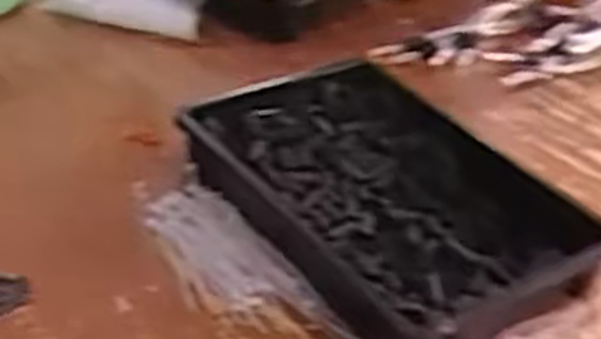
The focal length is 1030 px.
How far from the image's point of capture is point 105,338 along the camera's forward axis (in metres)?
0.839

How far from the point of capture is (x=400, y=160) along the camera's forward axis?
3.401ft

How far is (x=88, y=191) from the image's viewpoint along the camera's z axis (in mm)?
1026

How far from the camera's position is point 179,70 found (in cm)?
123.6

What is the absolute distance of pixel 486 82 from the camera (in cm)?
126.9

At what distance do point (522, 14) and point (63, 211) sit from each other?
678mm

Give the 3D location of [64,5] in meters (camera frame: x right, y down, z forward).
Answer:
(-0.316, -0.220, 1.358)

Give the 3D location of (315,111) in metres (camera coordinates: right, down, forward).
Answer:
(0.016, -0.063, 1.113)

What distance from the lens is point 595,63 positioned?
50.91 inches

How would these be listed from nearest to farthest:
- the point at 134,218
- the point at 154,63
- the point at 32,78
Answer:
the point at 134,218, the point at 32,78, the point at 154,63

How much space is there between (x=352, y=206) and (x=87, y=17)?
0.559 meters

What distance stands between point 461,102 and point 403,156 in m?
0.228

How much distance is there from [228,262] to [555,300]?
29.1 centimetres

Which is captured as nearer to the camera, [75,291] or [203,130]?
[75,291]

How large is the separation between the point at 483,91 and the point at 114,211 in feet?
1.639

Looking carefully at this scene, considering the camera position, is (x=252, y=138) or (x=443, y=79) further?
(x=443, y=79)

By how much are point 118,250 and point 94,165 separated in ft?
0.464

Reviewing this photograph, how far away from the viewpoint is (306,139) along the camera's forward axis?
1.085 m

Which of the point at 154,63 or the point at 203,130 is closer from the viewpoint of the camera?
the point at 203,130

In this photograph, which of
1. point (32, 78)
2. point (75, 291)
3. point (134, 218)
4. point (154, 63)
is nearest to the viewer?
point (75, 291)

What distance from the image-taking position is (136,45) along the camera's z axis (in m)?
1.297

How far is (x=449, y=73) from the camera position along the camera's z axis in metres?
1.271

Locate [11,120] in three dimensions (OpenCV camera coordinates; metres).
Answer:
(-0.312, -0.053, 1.097)
